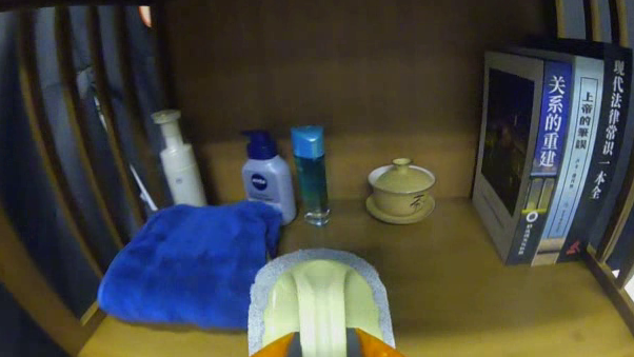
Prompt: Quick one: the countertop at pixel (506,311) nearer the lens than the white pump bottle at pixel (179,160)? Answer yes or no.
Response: yes

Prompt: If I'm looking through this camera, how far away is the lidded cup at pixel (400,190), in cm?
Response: ~40.5cm

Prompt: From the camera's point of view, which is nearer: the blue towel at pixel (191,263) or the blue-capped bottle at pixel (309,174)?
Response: the blue towel

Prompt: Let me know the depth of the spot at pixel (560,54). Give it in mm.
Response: ~231mm

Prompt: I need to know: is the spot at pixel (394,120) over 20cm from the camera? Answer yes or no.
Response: yes

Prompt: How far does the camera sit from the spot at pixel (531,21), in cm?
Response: ~35.5cm

